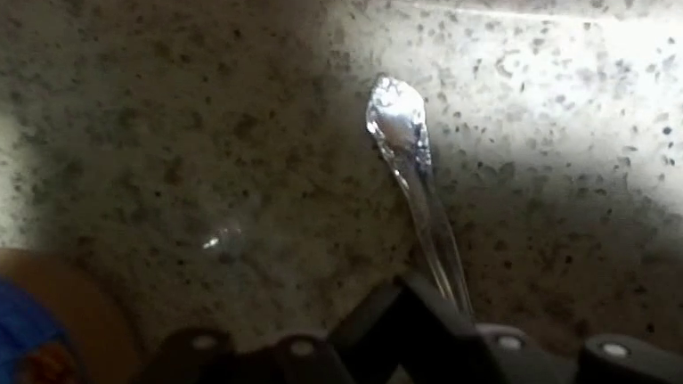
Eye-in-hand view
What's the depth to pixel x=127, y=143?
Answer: Looks like 236 millimeters.
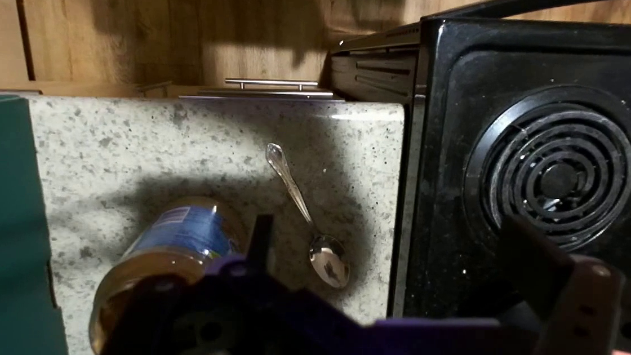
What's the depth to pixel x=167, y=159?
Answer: Looks like 428 millimeters.
